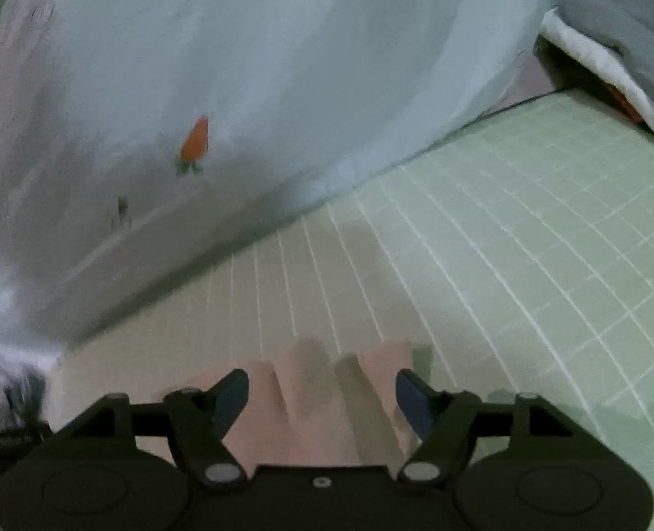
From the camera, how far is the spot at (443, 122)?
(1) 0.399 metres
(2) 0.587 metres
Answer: (1) 0.399 metres
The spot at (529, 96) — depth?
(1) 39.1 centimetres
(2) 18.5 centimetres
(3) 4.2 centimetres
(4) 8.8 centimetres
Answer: (1) 39.1 centimetres
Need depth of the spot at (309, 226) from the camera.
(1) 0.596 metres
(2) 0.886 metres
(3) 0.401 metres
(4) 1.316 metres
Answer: (3) 0.401 metres
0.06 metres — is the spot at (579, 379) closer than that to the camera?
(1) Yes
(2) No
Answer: (2) No
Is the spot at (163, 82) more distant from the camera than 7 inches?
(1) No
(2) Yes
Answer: (2) Yes
